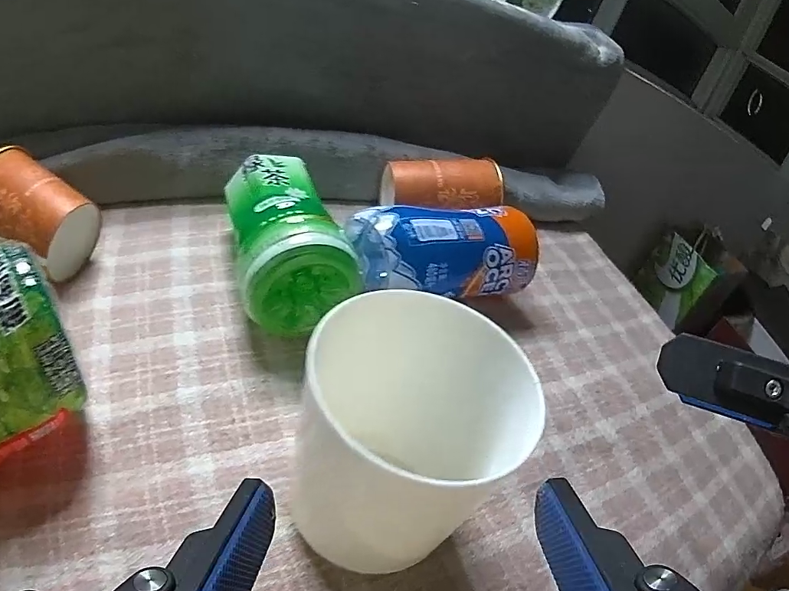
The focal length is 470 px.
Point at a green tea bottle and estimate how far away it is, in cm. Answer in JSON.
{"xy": [287, 248], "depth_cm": 21.3}
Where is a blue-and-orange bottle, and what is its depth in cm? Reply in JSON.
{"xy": [453, 253], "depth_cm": 26.5}
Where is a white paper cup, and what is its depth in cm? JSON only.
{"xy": [414, 435], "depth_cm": 19.3}
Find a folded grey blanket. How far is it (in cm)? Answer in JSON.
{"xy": [184, 163], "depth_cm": 28.9}
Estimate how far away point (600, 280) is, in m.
0.416
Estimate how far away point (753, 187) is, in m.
0.657
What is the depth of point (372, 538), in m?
0.147
